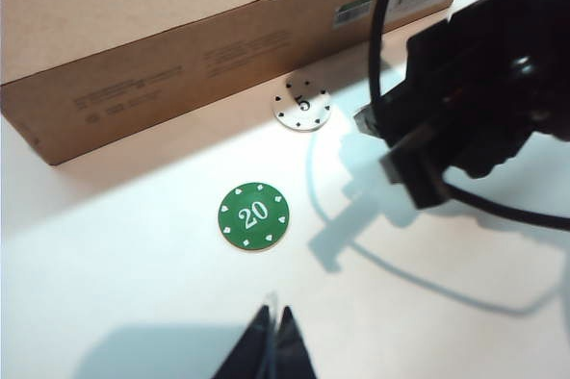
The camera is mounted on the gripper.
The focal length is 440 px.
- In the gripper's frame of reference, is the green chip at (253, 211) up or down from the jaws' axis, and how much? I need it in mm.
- Down: 66mm
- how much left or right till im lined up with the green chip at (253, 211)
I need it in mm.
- Left: 26mm
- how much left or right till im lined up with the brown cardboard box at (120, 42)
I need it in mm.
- Left: 83mm
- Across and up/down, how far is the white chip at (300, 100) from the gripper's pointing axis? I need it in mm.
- Left: 2mm, down: 28mm
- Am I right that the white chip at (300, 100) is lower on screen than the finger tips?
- No
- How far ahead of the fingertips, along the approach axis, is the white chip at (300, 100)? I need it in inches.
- 7.6in
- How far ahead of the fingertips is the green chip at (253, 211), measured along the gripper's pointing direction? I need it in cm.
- 12.8cm
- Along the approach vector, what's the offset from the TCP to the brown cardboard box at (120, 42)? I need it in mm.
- 138mm
